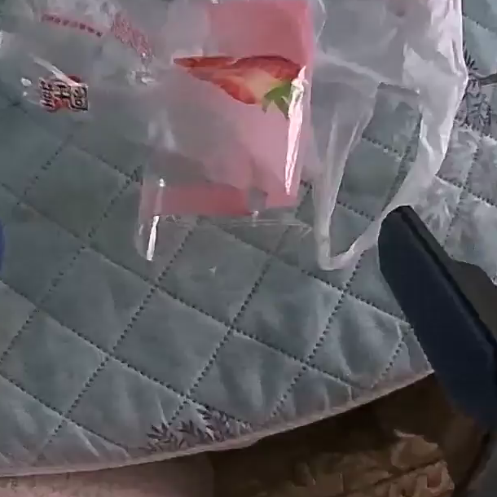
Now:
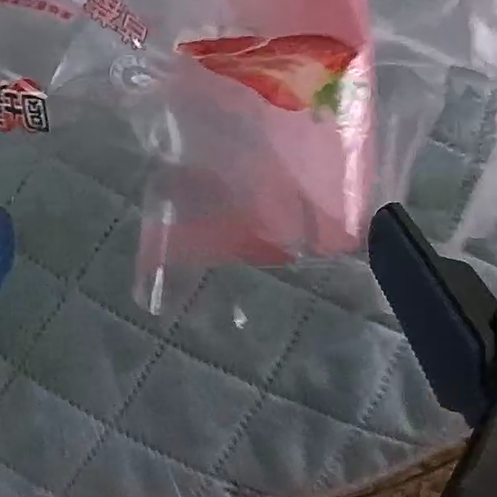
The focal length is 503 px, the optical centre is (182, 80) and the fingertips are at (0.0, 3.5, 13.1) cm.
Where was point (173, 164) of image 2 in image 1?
[166, 150]
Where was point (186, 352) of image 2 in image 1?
[171, 295]
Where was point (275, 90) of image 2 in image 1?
[239, 90]
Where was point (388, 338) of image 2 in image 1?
[329, 292]
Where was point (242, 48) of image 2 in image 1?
[219, 64]
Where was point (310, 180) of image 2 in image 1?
[263, 158]
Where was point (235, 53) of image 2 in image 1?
[214, 67]
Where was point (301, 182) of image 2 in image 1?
[256, 159]
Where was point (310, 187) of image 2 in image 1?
[262, 163]
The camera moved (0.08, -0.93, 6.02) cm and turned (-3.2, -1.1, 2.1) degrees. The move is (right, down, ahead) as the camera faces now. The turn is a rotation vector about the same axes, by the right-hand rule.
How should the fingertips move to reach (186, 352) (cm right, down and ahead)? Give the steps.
Match in image 1: (171, 295)
Lens distortion: too large to triangulate
Depth by eye ~ 15.3 cm
Right of the camera ~ 0.1 cm
Down from the camera ~ 9.2 cm
From the fingertips = (right, down, depth) - fingertips = (0.1, 9.2, 15.3) - (0.0, 3.5, 13.1) = (0.1, 5.7, 2.2) cm
Is that point where the fingertips would close? no
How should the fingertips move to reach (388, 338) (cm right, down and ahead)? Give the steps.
Match in image 1: (329, 292)
Lens distortion: too large to triangulate
Depth by eye ~ 15.1 cm
Right of the camera ~ 7.3 cm
Down from the camera ~ 9.2 cm
From the fingertips = (right, down, depth) - fingertips = (7.3, 9.2, 15.1) - (0.0, 3.5, 13.1) = (7.3, 5.7, 2.0) cm
Is that point where the fingertips would close? no
